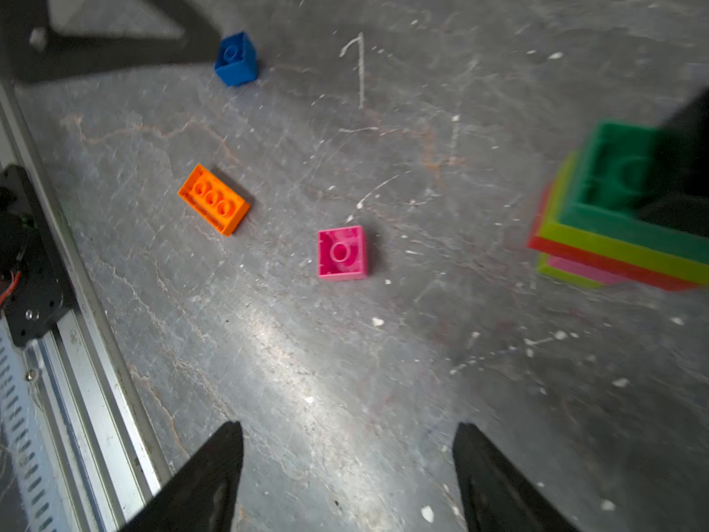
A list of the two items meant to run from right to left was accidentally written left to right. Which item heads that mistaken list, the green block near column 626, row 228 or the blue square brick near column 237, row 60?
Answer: the blue square brick
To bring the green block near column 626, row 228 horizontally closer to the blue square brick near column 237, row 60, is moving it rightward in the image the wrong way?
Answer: yes
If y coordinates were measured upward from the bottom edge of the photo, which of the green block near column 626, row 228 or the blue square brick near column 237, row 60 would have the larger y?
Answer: the blue square brick
